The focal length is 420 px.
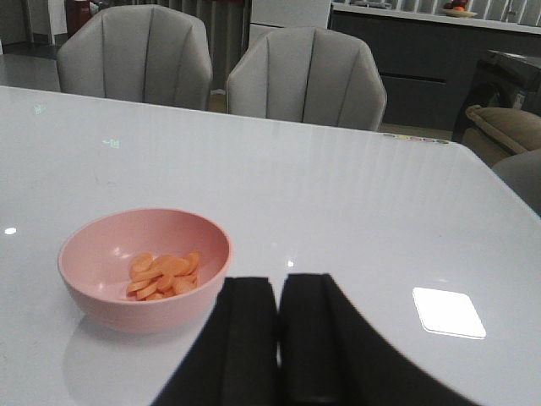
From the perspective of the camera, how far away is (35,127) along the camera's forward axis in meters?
0.717

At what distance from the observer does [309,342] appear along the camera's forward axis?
92mm

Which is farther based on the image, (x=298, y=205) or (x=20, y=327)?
(x=298, y=205)

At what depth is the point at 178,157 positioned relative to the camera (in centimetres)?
66.4

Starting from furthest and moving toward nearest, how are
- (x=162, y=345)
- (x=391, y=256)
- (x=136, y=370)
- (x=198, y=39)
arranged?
(x=198, y=39)
(x=391, y=256)
(x=162, y=345)
(x=136, y=370)

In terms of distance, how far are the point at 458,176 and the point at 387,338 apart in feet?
1.488

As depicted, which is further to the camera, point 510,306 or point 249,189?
point 249,189

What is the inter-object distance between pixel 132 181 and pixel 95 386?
1.077 feet

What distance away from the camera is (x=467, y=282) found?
44.5 cm

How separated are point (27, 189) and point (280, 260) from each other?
330 mm

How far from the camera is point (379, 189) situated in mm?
635

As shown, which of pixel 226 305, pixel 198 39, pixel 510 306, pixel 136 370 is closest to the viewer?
pixel 226 305

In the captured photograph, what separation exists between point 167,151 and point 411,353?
48.0 cm

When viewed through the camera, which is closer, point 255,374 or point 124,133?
point 255,374

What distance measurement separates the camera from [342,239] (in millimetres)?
494

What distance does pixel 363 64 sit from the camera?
4.007 ft

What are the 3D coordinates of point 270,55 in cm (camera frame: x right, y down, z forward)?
(0.7, -41.9, 126.9)

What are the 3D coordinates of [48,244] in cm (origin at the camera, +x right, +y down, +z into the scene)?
(-22.2, 5.1, 42.6)

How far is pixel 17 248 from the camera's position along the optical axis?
16.32 inches

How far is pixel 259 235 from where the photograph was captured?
48.4 cm

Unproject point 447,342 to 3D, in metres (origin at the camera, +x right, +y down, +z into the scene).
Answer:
(0.156, 0.130, 0.364)

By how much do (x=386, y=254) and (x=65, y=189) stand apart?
15.88 inches

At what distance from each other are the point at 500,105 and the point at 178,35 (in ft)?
4.291
